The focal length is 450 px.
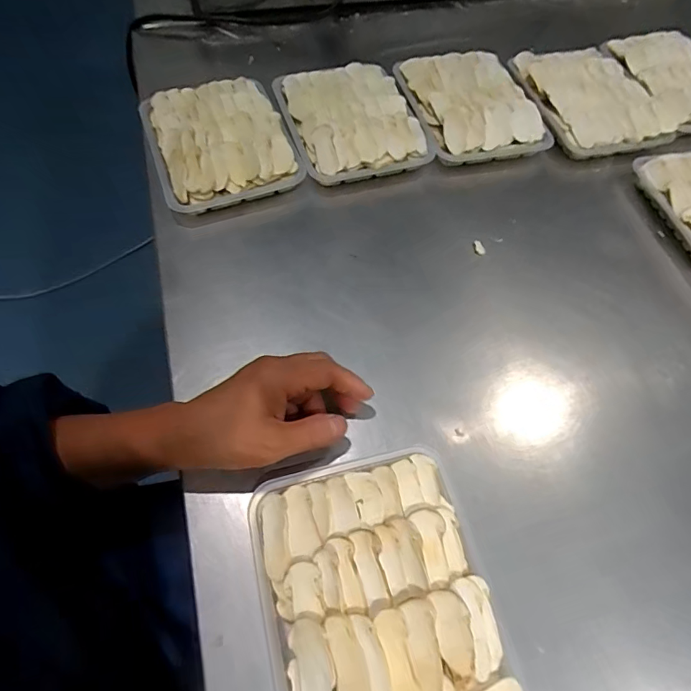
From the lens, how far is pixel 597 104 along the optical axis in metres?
0.507

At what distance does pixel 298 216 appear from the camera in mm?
437

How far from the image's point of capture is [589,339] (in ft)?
1.508

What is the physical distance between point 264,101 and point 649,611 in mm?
680

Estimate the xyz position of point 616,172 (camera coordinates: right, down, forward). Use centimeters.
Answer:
(30.0, -19.2, 49.9)

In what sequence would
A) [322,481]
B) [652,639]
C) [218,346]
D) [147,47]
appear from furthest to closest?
[147,47], [652,639], [218,346], [322,481]

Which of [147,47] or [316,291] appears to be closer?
[316,291]

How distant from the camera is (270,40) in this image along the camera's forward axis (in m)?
0.606

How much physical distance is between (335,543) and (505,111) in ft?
1.494

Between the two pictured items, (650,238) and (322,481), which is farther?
(650,238)

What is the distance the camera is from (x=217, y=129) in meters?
0.435

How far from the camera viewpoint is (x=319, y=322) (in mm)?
385

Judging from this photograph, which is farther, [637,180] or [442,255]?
[637,180]

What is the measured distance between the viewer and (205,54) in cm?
62.5

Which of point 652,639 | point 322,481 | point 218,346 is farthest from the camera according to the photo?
point 652,639

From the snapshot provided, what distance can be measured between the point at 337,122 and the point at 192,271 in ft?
0.678

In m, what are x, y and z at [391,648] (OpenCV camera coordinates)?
(0.026, 0.168, 0.250)

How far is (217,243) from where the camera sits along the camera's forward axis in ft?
1.397

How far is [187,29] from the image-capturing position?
582 mm

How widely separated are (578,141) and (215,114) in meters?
0.388

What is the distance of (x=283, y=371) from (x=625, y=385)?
37.4 cm

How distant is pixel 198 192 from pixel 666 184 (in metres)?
0.467

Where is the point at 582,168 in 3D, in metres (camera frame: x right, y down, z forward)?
(0.263, -0.197, 0.501)
